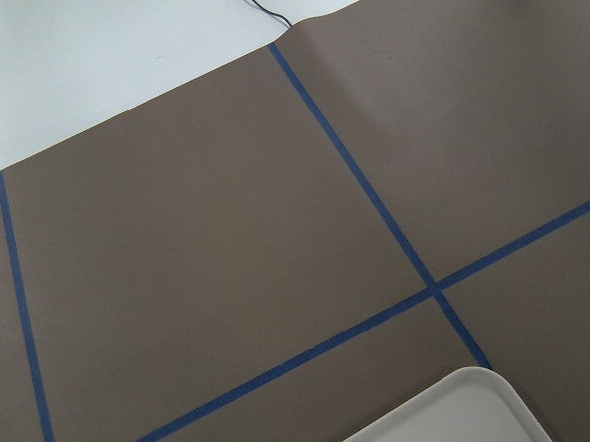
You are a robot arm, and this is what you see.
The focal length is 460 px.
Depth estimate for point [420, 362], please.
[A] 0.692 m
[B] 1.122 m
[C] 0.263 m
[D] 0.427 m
D
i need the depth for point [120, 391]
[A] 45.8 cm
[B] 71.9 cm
A
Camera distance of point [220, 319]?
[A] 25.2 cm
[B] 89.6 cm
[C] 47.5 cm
C
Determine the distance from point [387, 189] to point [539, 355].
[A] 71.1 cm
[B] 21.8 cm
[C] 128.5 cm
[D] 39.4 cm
B
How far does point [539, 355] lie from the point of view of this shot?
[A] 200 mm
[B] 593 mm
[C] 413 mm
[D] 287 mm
C
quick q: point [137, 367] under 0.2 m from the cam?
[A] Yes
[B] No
B
